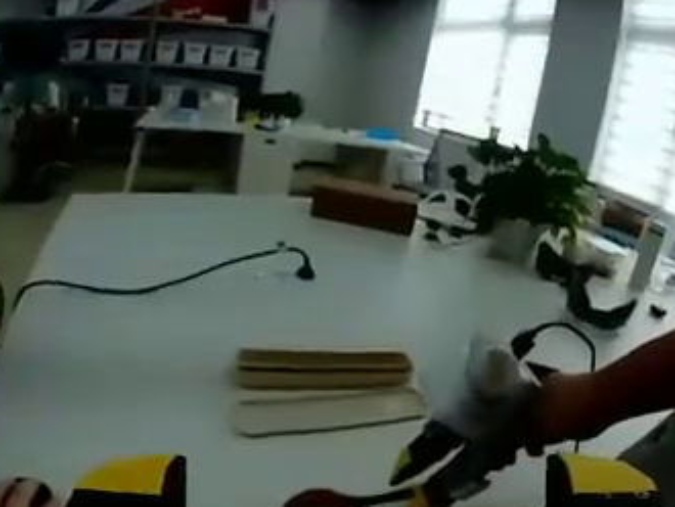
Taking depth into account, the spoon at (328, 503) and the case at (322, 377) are 20.0 cm apart.
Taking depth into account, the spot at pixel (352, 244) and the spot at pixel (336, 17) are 561.0 cm apart.
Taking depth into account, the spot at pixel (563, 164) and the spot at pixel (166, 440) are 114.2 cm apart.
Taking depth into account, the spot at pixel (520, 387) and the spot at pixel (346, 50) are 628.2 cm apart.
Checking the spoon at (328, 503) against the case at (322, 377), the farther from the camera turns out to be the case.
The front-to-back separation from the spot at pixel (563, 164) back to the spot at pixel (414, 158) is 264.8 cm.
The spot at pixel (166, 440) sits 40.6 cm from the camera.
